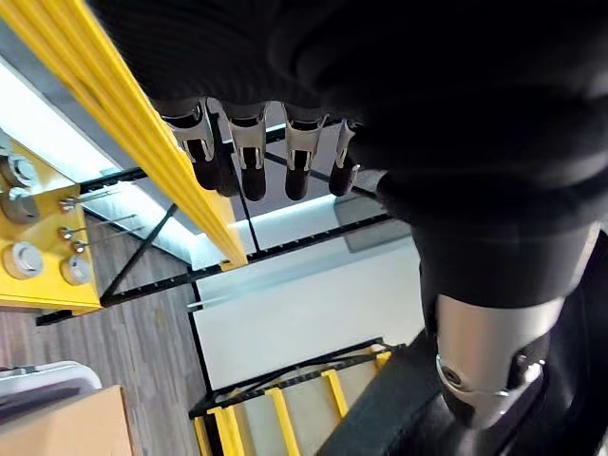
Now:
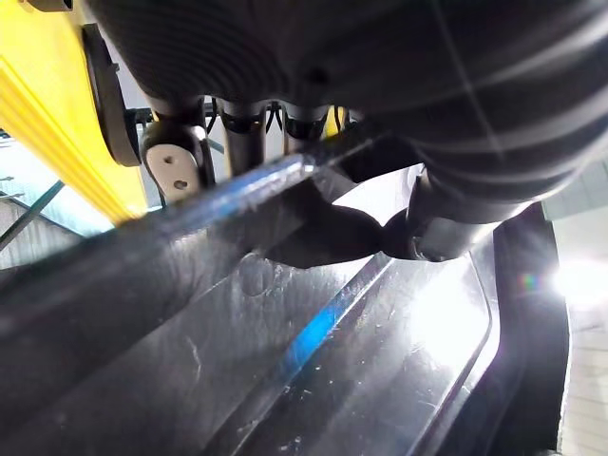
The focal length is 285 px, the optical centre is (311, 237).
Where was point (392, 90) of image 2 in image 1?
on the gripper
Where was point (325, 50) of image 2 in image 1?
on the gripper
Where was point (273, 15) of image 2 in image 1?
on the gripper
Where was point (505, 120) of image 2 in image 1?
on the gripper
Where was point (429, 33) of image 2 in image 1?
on the gripper
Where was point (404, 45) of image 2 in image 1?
on the gripper
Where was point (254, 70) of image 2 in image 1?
on the gripper
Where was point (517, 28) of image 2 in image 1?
on the gripper
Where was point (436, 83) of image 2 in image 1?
on the gripper
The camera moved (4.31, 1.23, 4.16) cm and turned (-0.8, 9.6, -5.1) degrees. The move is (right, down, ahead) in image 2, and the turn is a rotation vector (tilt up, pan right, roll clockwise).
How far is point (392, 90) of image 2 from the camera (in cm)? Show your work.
In image 1: it moves with the camera, so can't triangulate
Depth by eye ~ 5.9 cm
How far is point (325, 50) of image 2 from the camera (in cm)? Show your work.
In image 1: it moves with the camera, so can't triangulate
Depth by eye ~ 5.8 cm
